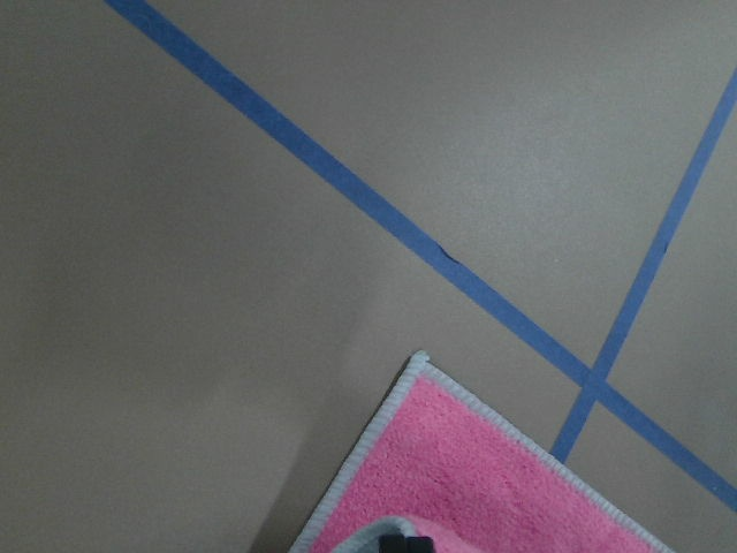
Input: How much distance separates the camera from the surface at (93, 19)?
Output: 19.0 cm
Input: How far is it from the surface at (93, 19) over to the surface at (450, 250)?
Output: 16.2 cm
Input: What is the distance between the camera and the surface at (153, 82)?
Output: 19.6 cm
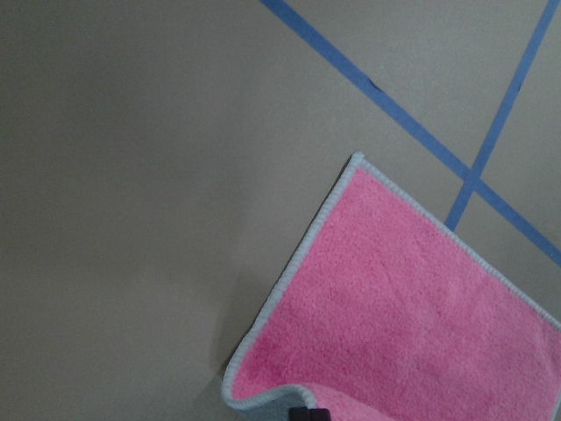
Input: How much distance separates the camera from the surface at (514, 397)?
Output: 29.1 cm
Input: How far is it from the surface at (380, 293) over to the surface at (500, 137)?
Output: 14.5 cm
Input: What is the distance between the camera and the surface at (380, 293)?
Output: 25.2 cm
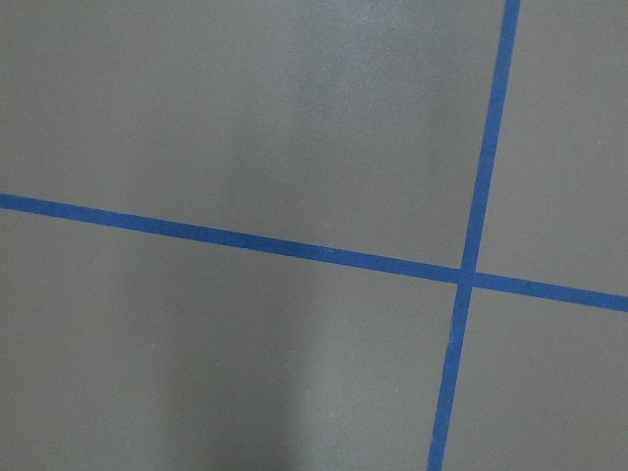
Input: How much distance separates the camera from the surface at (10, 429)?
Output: 30.8 cm
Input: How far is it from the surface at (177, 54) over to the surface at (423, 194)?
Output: 19.2 cm
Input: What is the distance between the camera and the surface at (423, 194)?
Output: 30.5 cm
